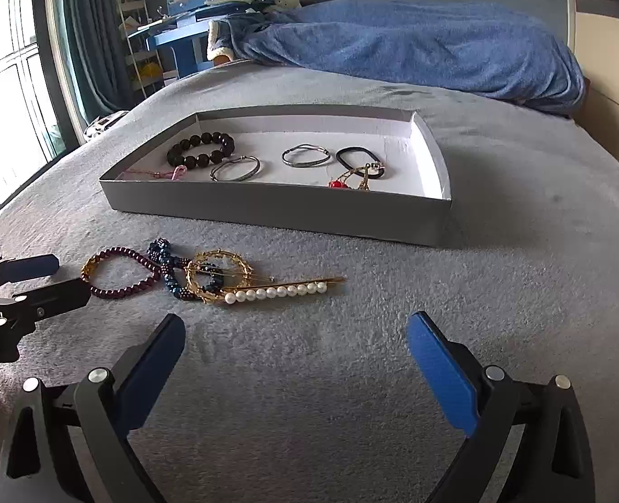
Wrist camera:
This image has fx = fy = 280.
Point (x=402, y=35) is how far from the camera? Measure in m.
Somewhere near 0.650 meters.
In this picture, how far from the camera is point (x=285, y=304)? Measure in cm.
14.6 centimeters or so.
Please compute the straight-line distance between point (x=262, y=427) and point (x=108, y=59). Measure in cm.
Roughly 223.7 centimeters in a straight line.
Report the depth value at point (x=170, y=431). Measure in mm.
Somewhere near 92 millimeters.
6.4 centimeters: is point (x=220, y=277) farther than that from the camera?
Yes.
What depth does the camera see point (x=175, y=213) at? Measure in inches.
It's about 7.9 inches away.
